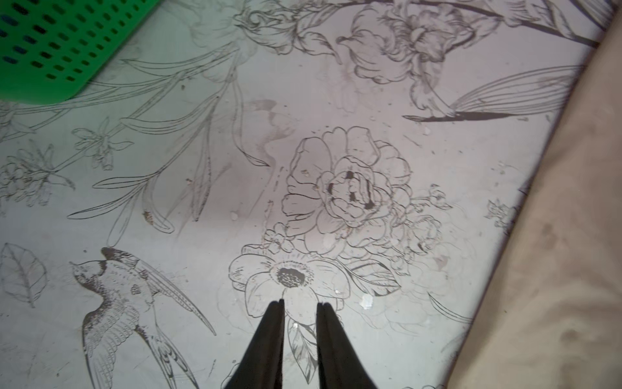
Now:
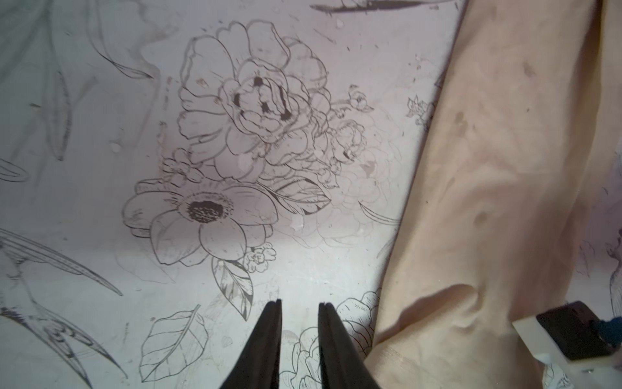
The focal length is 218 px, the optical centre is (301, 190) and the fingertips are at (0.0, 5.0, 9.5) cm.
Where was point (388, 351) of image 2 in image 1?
out of view
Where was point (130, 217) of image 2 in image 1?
[234, 272]
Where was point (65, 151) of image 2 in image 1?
[200, 214]
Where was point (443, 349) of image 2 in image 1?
out of view
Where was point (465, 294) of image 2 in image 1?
out of view
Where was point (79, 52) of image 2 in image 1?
[224, 144]
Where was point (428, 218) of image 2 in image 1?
[505, 327]
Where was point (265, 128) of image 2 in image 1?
[350, 214]
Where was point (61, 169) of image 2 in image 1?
[195, 227]
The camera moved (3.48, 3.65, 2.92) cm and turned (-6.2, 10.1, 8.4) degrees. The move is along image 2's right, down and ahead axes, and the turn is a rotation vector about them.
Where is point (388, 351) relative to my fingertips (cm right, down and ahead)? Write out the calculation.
In image 1: out of view, so can't triangulate
Estimated depth ≈ 17.1 cm
Right of the camera ≈ 6.8 cm
Down from the camera ≈ 11.9 cm
Offset = (right, down, depth) − fingertips = (6.8, 11.9, 17.1) − (0.0, 5.0, 9.5) = (6.8, 6.9, 7.6) cm
Between the fingers? no
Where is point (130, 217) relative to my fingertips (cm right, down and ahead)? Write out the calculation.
In image 1: (234, 272)
Lens distortion: small
With the camera's turn undone = (234, 272) rotated by (6.2, -10.1, -8.4) degrees = (204, 262)
Disparity in x = 204 − 130 = 74 px
Pixels from centre = 204 − 301 = -97 px
Depth = (focal length × move right − pixels from centre × move ahead) ÷ disparity = (218 × 3.48 − (-97) × 2.92) ÷ 74 = (758.64 − (-283.24)) ÷ 74 = 1041.88 ÷ 74 = 14.1 cm
Right of the camera ≈ -11.0 cm
Down from the camera ≈ 1.6 cm
Offset = (right, down, depth) − fingertips = (-11.0, 1.6, 14.1) − (0.0, 5.0, 9.5) = (-11.0, -3.4, 4.6) cm
Between the fingers? no
